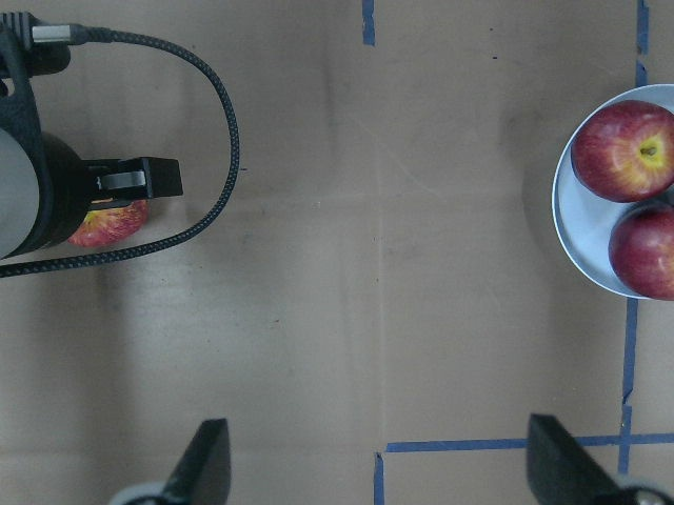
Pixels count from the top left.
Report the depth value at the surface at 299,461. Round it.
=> Looks like 47cm.
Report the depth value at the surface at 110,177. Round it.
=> Looks like 27cm.
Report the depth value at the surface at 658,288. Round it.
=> Looks like 39cm.
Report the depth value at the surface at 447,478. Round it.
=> Looks like 48cm.
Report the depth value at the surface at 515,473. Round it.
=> Looks like 47cm.
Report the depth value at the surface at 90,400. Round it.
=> Looks like 46cm.
